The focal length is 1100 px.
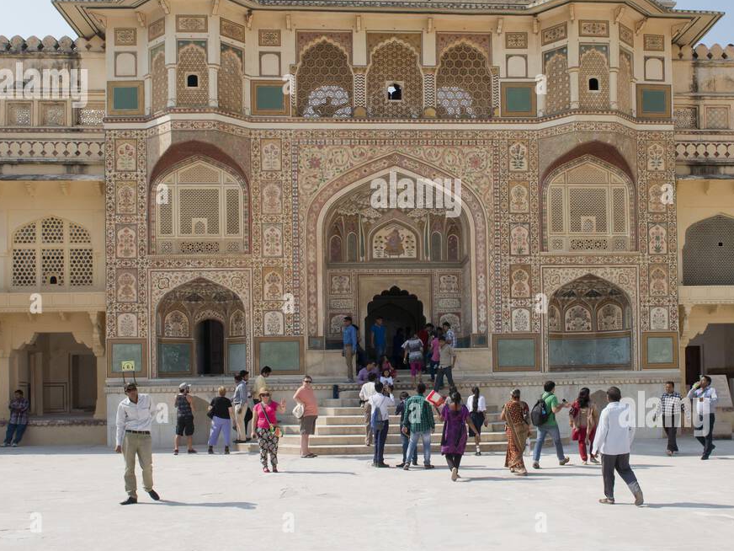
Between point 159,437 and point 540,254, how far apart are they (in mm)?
7888

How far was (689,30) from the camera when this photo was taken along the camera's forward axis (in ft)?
72.0

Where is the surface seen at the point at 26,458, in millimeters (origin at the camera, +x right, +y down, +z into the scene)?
(-5556, 2985, 18359)

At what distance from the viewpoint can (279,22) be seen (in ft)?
69.9

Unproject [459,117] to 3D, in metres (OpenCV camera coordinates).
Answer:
(1.80, -3.08, 21.31)

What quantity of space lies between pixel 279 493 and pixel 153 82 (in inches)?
411

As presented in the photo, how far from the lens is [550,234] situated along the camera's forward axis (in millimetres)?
21130

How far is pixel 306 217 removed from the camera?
69.1 feet

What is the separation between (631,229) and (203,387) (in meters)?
8.67

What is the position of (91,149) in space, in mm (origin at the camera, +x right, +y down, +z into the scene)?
(-5339, -2444, 21494)

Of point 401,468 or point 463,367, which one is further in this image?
point 463,367

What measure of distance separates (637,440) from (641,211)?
441 cm

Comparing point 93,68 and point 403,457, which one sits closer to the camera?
point 403,457

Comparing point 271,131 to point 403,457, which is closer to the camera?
point 403,457

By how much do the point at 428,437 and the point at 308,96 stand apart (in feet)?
29.5

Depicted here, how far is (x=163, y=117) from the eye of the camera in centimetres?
2051

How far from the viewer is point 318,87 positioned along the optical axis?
21.9 m

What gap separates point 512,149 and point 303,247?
448cm

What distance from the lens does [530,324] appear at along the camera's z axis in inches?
830

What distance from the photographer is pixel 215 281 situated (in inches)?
820

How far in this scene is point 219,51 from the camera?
2055cm
